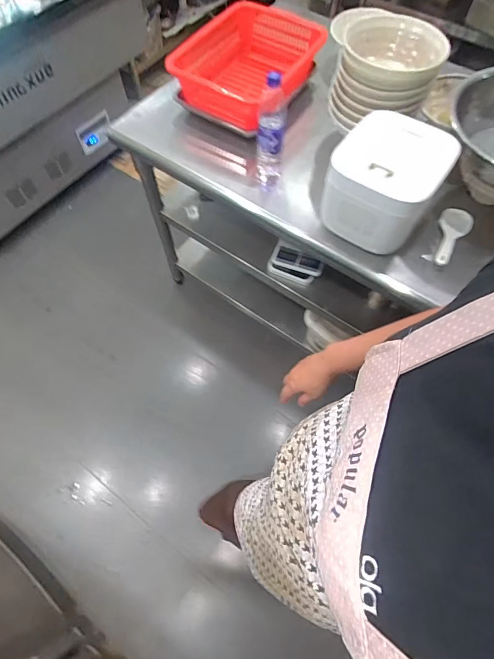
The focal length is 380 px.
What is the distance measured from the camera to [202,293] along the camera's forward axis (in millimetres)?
1743

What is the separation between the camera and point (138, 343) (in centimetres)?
166.4

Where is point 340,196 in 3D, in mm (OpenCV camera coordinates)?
(187, -265, 750)

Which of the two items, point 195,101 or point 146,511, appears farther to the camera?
point 146,511

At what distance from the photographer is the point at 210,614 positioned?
1.23m

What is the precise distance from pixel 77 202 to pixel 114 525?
5.252 feet

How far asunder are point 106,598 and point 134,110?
5.015 ft

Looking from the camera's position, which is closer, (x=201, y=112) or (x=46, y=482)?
(x=201, y=112)

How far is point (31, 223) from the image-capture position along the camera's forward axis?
1.95 m

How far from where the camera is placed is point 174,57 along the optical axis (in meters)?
1.03

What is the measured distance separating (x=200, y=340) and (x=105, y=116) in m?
1.21

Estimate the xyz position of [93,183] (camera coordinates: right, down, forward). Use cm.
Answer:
(-81.9, -78.1, 201.3)

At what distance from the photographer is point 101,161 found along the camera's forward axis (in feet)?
6.49

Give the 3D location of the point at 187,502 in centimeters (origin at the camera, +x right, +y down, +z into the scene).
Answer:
(-23.2, 66.9, 145.7)

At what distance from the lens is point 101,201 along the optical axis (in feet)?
6.82

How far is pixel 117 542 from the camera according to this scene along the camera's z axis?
52.57 inches

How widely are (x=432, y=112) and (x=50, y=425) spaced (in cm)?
167.7

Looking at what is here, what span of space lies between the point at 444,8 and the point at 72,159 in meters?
1.88

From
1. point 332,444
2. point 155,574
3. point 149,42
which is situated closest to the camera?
point 332,444

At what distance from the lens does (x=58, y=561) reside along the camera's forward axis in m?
1.27

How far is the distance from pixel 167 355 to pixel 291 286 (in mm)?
753

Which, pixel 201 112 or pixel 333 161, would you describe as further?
pixel 201 112

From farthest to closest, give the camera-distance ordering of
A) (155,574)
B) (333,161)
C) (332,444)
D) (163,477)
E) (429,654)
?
(163,477) → (155,574) → (333,161) → (332,444) → (429,654)
